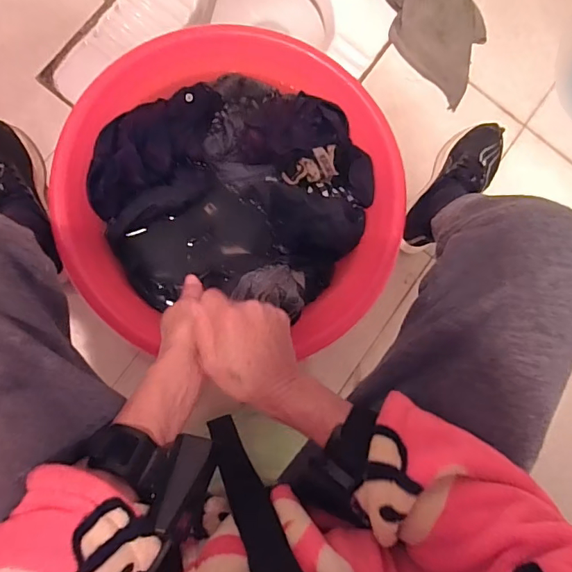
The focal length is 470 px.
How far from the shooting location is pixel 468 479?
0.336 m

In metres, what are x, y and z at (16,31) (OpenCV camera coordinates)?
(-0.445, -0.421, 0.762)

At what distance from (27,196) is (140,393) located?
0.425 m

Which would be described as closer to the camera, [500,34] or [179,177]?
[179,177]

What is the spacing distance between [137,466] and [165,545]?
0.188ft

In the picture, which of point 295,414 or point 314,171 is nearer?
point 295,414

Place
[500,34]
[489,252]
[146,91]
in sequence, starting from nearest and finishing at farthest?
1. [489,252]
2. [146,91]
3. [500,34]

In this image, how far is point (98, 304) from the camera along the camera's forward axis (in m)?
0.609

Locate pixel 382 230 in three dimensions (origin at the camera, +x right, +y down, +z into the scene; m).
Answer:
(0.141, -0.081, 0.686)

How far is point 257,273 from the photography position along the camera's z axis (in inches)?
26.24

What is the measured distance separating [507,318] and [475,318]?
2.4 cm

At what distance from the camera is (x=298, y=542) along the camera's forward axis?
349 millimetres

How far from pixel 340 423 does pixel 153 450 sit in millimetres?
147

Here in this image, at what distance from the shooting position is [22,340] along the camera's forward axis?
31.7cm

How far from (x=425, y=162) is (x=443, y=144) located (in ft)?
0.149

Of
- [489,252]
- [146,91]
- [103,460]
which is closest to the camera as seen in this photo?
[103,460]

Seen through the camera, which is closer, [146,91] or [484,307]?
[484,307]

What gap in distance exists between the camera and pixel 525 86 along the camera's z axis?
2.900ft

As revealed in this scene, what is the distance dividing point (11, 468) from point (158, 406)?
0.356 feet

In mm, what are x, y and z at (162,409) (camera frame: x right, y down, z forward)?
(-101, 101, 392)

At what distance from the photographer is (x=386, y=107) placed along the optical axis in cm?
85.9

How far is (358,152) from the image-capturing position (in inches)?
28.24

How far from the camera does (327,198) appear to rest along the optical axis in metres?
0.705
